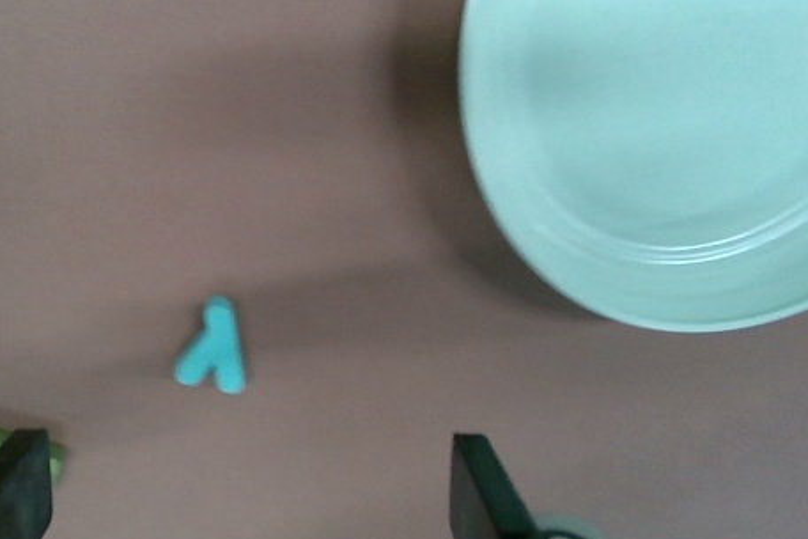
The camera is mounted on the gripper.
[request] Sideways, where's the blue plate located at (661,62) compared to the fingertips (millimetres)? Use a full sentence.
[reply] Seen from the wrist camera, the blue plate is offset from the fingertips by 132 mm to the right.
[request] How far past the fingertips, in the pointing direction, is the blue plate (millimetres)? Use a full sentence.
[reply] For the fingertips to be even with the blue plate, the arm must advance 75 mm.
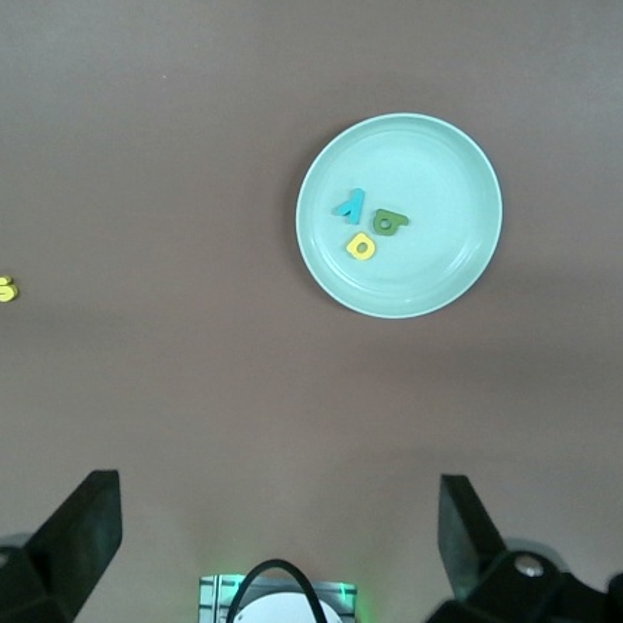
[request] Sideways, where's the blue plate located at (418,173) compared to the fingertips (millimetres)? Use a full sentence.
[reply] Seen from the wrist camera, the blue plate located at (418,173) is offset from the fingertips by 110 mm to the right.
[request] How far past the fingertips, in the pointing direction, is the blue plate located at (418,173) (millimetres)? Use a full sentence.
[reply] For the fingertips to be even with the blue plate located at (418,173), the arm must advance 382 mm.
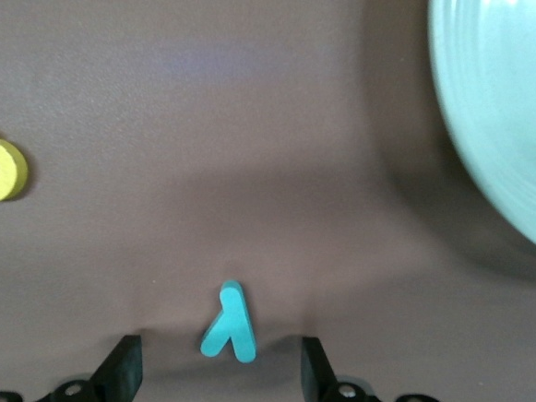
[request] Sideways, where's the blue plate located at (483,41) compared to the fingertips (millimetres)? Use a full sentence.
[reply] Seen from the wrist camera, the blue plate is offset from the fingertips by 94 mm to the right.
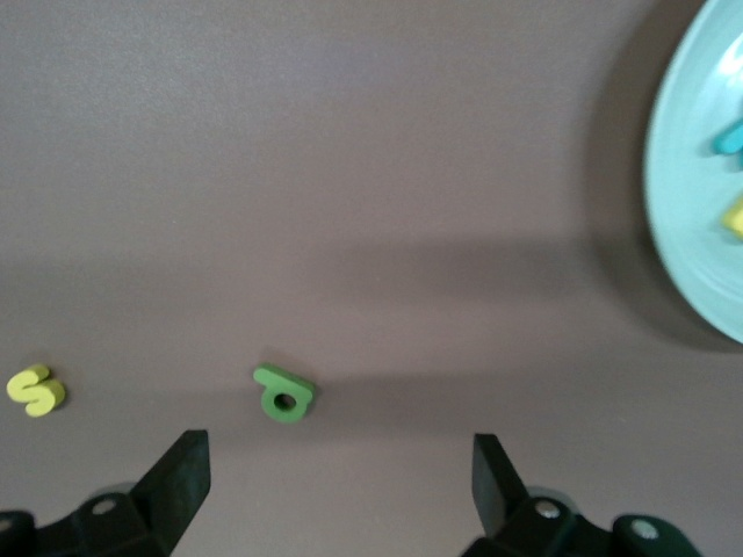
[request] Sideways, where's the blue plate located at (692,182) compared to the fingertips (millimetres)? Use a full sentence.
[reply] Seen from the wrist camera, the blue plate is offset from the fingertips by 158 mm to the right.
